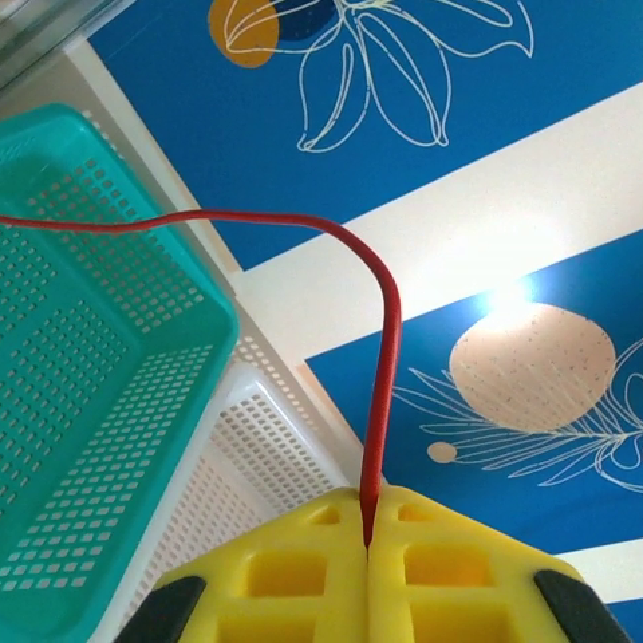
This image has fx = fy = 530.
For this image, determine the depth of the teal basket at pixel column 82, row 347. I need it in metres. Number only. 0.489
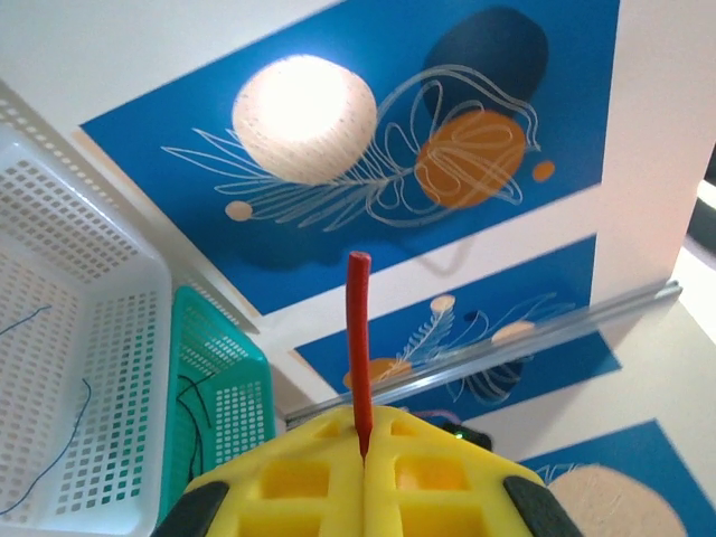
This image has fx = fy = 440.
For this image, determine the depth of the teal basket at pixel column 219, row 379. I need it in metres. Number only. 0.760
